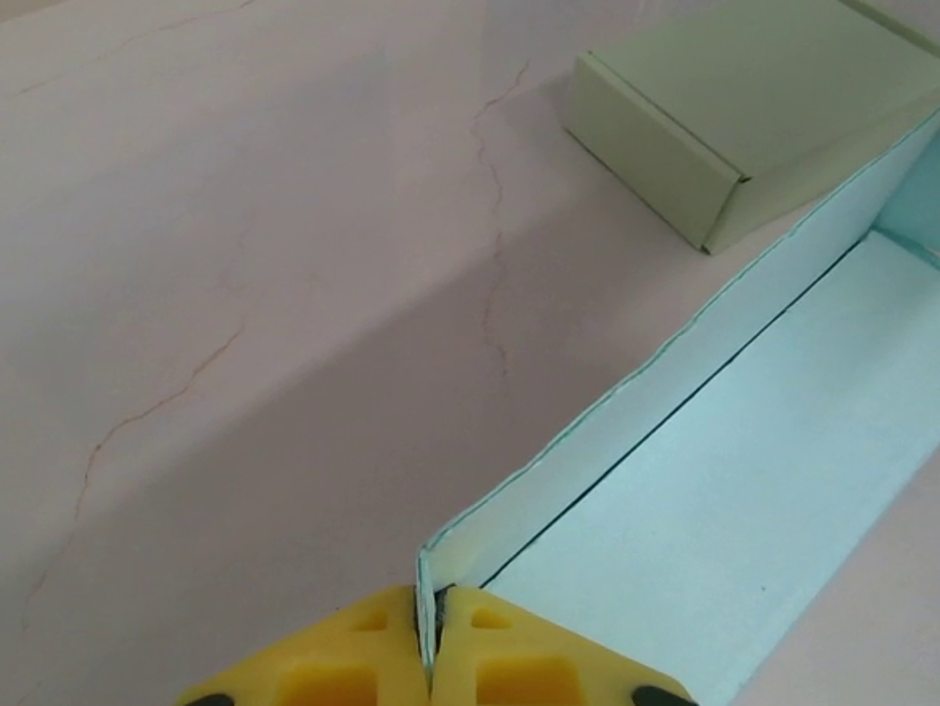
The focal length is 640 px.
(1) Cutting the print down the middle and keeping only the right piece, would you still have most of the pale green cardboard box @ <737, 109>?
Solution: yes
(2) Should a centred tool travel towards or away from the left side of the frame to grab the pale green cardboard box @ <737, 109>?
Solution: away from
